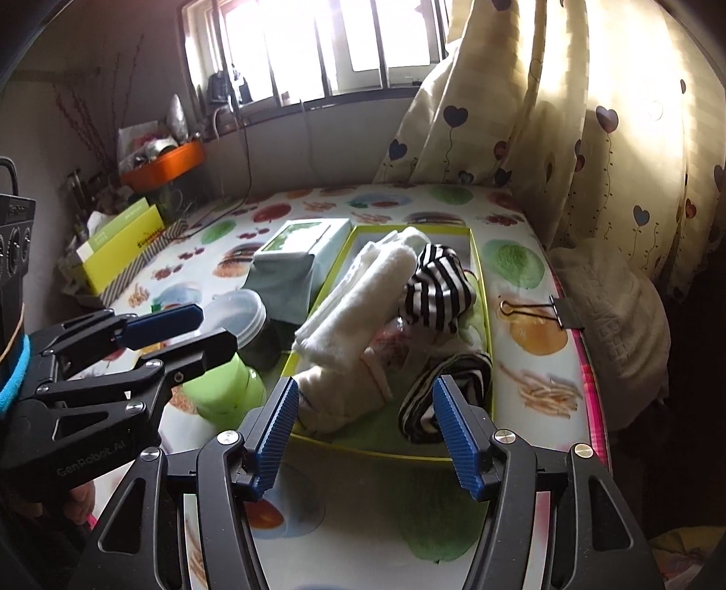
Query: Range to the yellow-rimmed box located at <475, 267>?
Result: 29 cm
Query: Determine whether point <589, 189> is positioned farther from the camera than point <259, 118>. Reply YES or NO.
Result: NO
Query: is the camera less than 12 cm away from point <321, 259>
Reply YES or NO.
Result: NO
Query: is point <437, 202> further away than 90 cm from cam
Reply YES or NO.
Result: NO
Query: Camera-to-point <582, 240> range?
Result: 55 cm
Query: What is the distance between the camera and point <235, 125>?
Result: 64 cm
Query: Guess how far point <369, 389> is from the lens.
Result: 17 cm
